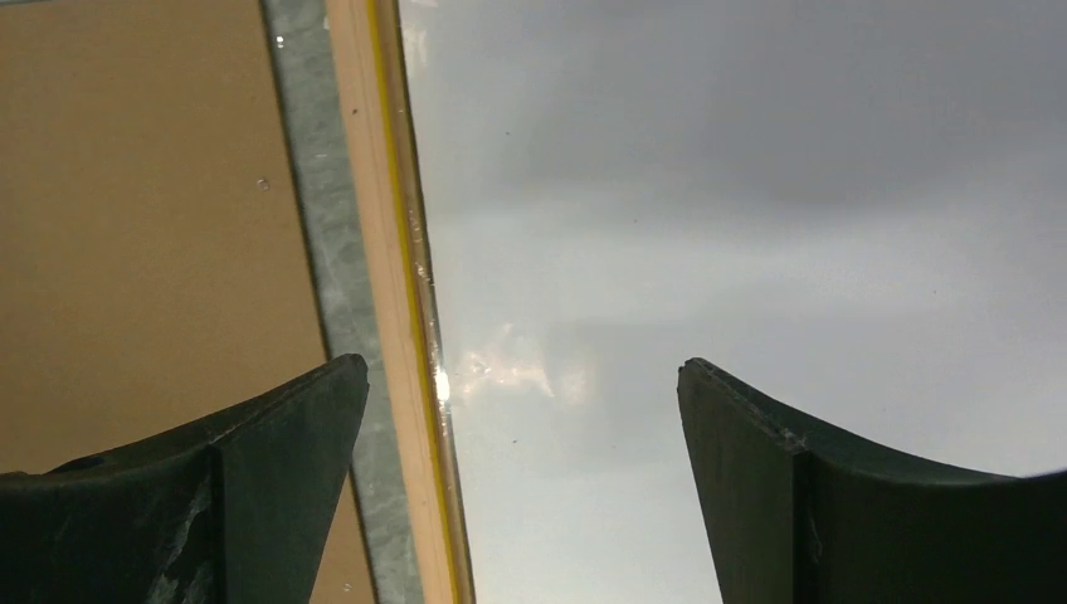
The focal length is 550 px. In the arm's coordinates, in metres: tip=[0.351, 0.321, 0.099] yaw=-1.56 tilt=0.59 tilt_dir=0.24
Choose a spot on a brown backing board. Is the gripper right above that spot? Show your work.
Brown backing board: pixel (161, 317)
Where the gripper would land: (562, 282)
Offset right in the picture ≈ -0.186 m
Offset up in the picture ≈ -0.020 m
Picture right, in the arm's axes = (cos(yaw), sin(yaw)) = (cos(-1.56), sin(-1.56)) = (0.011, -1.000)
Picture up, in the arm's axes = (-sin(yaw), cos(yaw)) = (1.000, 0.011)
Move = offset right × picture right + offset up × picture up = -0.186 × (0.011, -1.000) + (-0.020) × (1.000, 0.011) = (-0.022, 0.186) m
Goal = tip + move = (0.351, 0.321) + (-0.022, 0.186) = (0.329, 0.507) m
Length of the move = √((-0.022)² + 0.186²) = 0.187 m
Lined up (within 0.02 m)? 0.187 ≥ 0.02, so no
